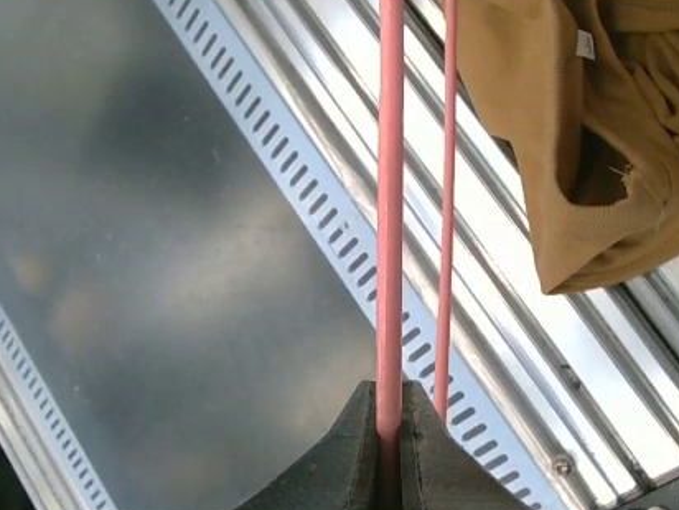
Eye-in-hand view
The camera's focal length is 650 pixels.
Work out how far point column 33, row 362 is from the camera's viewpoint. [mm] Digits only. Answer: 626
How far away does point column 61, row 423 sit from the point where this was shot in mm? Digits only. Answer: 615
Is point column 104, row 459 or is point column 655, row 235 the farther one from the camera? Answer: point column 104, row 459
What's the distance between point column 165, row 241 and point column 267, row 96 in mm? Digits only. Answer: 141
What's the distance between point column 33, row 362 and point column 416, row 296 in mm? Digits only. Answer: 423
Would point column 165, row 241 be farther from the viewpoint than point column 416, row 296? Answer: yes
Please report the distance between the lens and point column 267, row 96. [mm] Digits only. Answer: 416
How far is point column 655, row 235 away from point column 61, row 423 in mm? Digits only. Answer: 546
